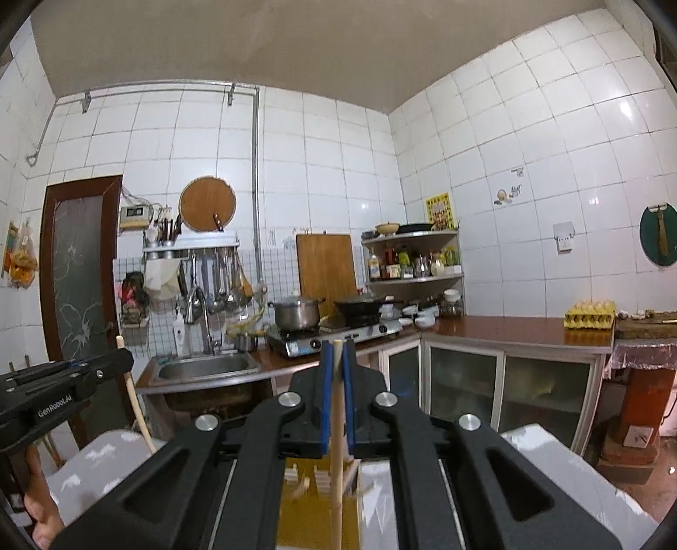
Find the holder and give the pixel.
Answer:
(317, 510)

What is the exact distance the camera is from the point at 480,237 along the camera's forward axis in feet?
5.674

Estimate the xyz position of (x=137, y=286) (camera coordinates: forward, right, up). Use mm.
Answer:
(1174, -1101, -60)

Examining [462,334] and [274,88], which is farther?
[274,88]

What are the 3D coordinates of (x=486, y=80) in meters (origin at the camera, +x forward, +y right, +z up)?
(1.406, 1.121, 1.475)

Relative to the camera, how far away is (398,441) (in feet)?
0.200

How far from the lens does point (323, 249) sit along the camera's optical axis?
188.6cm

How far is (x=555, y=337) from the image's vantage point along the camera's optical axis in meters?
0.916

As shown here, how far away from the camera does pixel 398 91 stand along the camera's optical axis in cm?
199.1

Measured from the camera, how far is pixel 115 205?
3.899 ft

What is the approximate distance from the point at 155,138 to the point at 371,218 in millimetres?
1766

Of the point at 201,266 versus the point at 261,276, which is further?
the point at 261,276

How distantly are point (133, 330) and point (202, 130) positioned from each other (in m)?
1.377

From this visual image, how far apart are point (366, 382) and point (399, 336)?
1.502m

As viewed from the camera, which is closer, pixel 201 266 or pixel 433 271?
pixel 201 266

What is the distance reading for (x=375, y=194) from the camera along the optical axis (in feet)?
7.215

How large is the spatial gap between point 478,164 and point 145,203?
224.5cm

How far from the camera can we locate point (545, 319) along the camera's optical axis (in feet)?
4.117
